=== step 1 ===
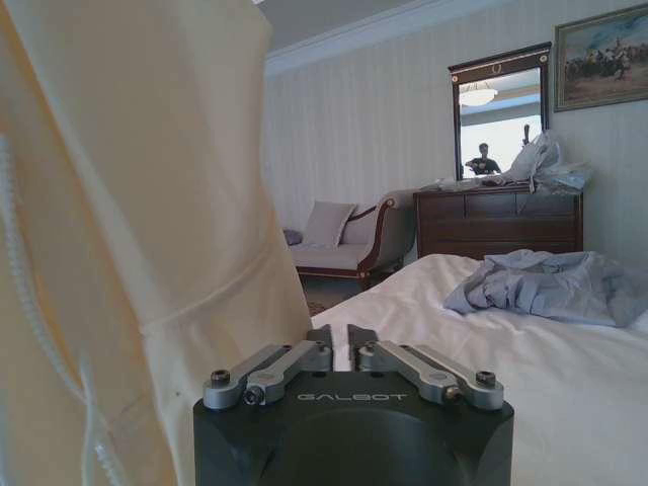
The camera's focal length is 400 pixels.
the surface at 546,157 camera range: 2.62m
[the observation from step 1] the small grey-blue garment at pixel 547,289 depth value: 0.96m
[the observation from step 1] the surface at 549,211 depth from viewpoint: 2.65m
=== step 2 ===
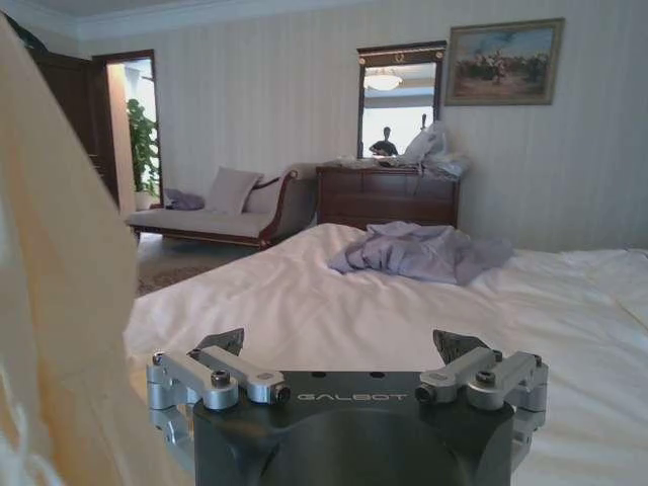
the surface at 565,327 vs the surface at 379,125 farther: The surface at 379,125
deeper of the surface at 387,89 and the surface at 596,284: The surface at 387,89
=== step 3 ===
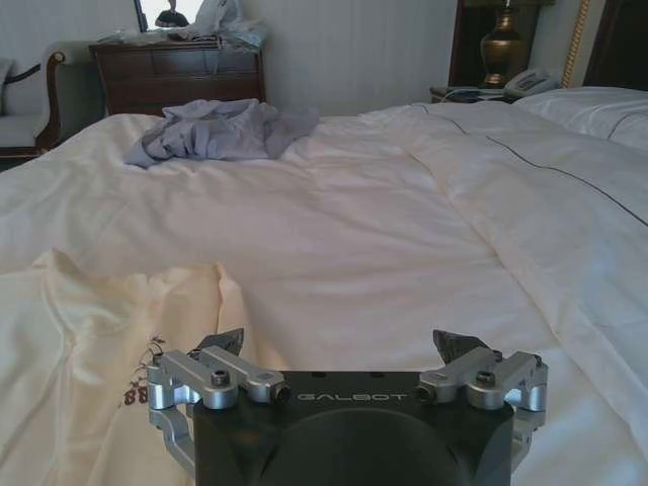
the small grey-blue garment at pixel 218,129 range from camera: 1.06m
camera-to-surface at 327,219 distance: 0.69m
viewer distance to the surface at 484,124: 1.13m
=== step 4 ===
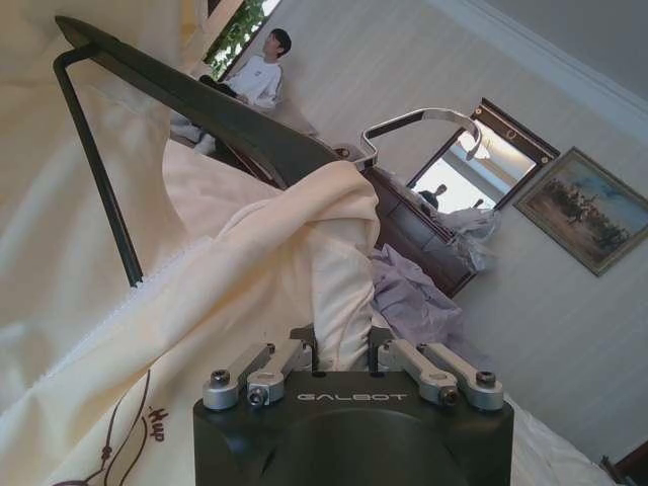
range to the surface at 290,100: 3.93m
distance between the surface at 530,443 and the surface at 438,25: 3.44m
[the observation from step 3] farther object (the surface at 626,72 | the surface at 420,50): The surface at 420,50
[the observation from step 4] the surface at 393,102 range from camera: 3.54m
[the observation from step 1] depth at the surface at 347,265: 3.34m
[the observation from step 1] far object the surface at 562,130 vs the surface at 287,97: The surface at 287,97
